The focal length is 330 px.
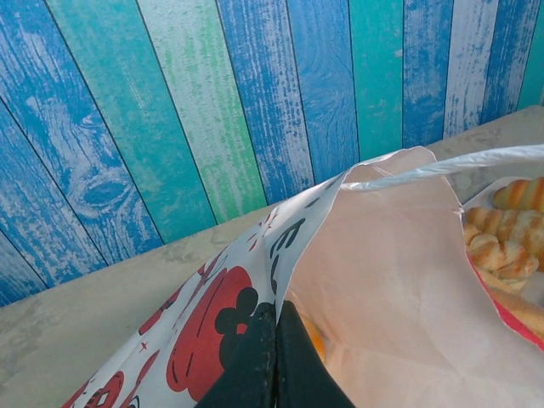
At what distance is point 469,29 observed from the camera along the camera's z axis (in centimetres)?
56.5

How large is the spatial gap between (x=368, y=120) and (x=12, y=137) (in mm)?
530

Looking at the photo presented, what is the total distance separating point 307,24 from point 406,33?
0.582ft

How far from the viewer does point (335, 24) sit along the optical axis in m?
0.488

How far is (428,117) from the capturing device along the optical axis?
2.053 feet

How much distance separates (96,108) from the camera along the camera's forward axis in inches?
17.11

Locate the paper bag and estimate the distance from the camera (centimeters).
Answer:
(382,272), 15.7 centimeters

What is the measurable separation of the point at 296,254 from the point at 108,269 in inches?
19.73

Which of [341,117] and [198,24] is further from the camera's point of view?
[341,117]

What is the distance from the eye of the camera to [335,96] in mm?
542

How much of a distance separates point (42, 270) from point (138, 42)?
37.2 centimetres

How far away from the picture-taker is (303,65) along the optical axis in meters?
0.501

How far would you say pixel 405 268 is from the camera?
154 millimetres

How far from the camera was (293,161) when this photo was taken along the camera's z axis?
1.883 feet

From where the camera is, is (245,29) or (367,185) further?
(245,29)

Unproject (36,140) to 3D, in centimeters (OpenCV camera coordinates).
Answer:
(-30.8, -8.3, 42.7)

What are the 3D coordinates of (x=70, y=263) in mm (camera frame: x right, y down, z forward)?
(-321, 93, 519)

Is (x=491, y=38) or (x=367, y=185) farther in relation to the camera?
(x=491, y=38)
